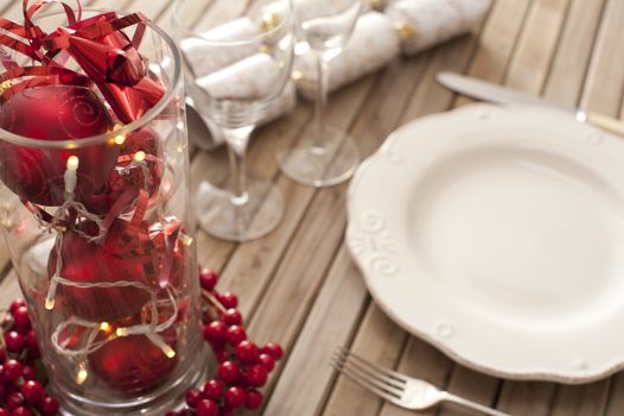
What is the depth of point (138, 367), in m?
0.823
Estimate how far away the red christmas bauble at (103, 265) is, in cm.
76.0
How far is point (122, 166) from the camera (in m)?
0.732
